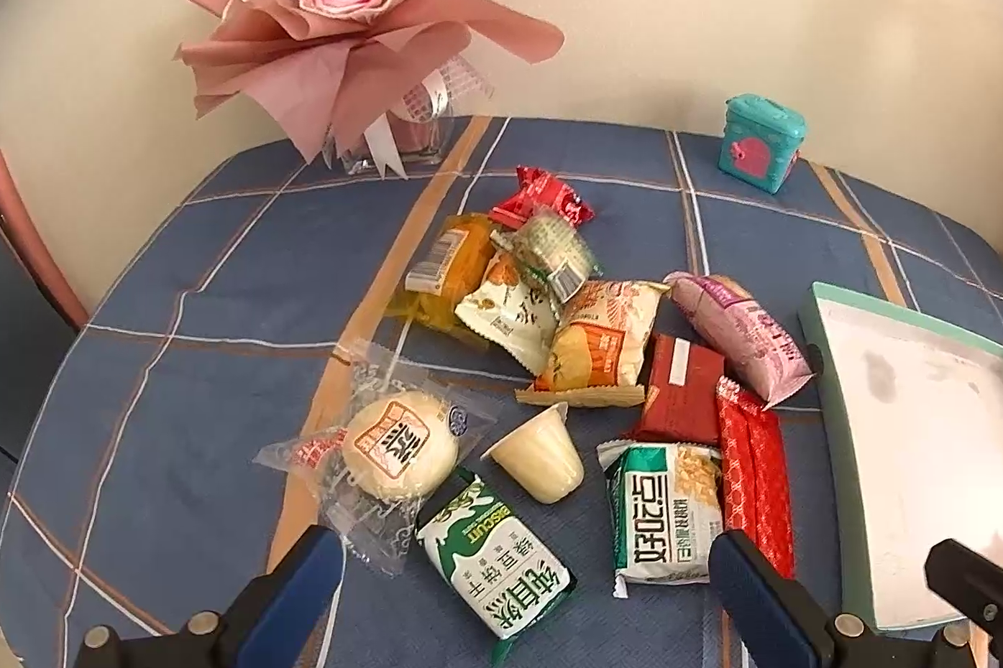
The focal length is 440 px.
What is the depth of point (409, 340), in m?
0.268
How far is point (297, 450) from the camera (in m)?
0.175
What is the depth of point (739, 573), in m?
0.085
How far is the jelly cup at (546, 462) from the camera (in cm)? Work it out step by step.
Physical size ≈ 3.8 cm
Endpoints: (521, 425), (568, 494)
Size in the image = √((568 - 521)² + (494 - 425)²) = 83 px
Depth = focal length × physical size / size in the image = 440 × 3.8 / 83 = 20.1 cm
